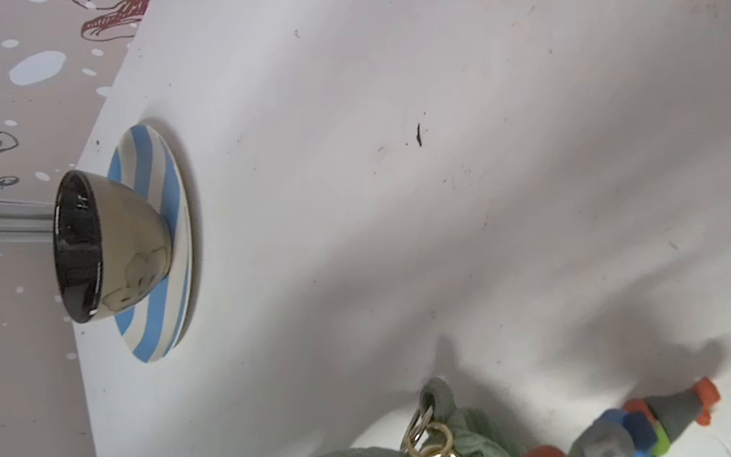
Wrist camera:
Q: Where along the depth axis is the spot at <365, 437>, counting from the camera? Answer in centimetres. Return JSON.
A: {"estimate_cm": 28.3}
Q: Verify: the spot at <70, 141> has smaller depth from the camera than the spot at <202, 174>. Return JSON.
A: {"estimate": false}
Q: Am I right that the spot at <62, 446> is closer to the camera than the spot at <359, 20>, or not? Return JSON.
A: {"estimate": false}
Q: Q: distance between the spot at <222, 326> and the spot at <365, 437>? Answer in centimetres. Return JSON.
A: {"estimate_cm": 17.6}
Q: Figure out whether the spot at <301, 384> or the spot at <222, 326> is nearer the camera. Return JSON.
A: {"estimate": "spot at <301, 384>"}
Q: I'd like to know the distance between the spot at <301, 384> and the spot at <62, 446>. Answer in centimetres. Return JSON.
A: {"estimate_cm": 54.3}
